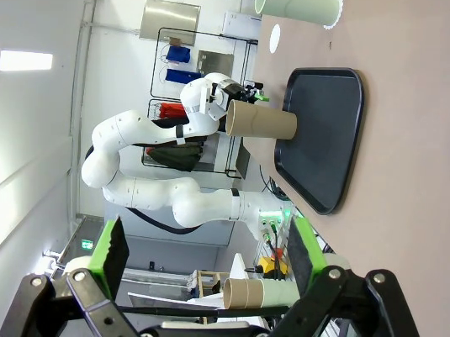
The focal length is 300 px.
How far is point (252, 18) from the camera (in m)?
3.98
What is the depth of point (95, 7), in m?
4.08
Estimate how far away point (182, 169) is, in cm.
428.6
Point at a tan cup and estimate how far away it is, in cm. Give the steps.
Pixel: (261, 122)
Edges: (260, 137), (263, 102)
Size in the image = √((263 - 260)² + (137 - 102)²) = 35 px
True size ≈ 8.0 cm
Depth = focal length × true size / size in the image = 300 × 8.0 / 35 = 68.6 cm
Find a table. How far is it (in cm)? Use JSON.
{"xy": [408, 102], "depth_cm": 33.2}
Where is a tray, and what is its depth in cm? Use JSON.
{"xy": [329, 136], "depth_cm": 53.7}
